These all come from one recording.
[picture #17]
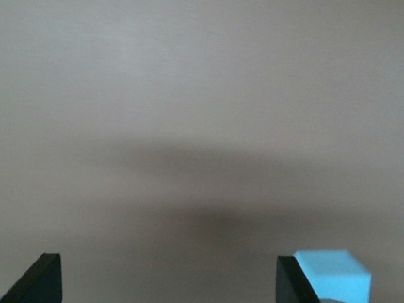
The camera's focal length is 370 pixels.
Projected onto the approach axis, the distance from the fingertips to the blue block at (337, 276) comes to 7.2 inches.
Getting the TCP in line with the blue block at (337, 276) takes 6.0 inches to the right and 4.1 inches down.
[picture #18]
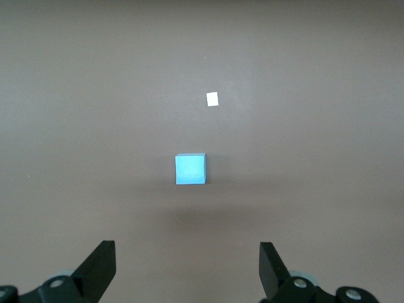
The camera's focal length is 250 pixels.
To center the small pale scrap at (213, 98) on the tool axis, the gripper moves 1.2 inches to the right and 6.0 inches up.
